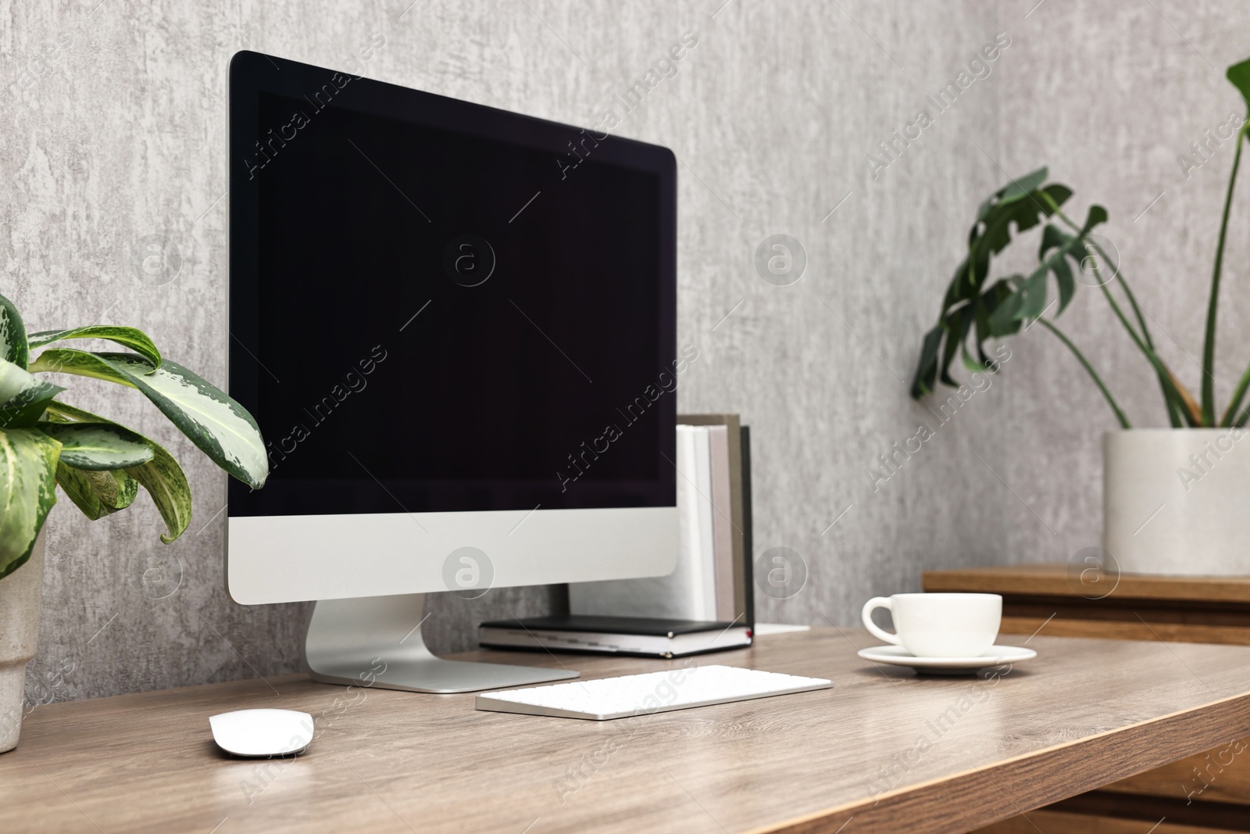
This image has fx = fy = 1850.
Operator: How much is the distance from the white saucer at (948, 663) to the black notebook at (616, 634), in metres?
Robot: about 0.33 meters
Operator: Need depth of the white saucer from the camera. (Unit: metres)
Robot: about 1.54 meters
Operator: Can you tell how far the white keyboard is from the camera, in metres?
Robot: about 1.44 meters
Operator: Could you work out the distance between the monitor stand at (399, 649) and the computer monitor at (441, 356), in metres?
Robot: about 0.26 meters
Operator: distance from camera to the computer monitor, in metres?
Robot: about 1.52 meters
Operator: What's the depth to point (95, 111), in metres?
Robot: about 1.54 meters
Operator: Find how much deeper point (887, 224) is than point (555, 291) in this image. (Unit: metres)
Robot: about 0.87 meters
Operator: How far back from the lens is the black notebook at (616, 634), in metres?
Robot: about 1.72 meters
